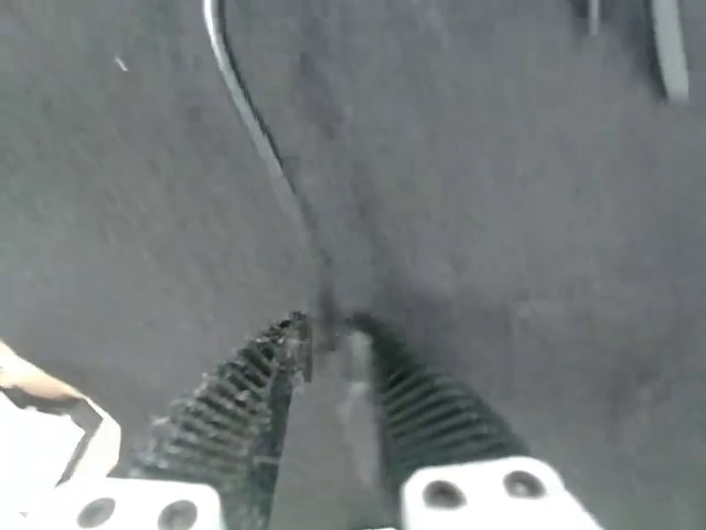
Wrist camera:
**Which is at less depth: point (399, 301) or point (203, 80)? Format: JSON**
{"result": "point (203, 80)"}

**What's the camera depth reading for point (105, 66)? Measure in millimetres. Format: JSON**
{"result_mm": 122}

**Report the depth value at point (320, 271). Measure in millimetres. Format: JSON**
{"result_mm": 144}

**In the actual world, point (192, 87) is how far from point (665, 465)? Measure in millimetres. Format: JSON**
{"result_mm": 185}

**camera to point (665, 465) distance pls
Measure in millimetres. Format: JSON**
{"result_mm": 165}

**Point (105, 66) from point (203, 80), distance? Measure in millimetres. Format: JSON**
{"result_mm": 25}

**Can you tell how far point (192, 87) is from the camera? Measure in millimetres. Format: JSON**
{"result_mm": 122}

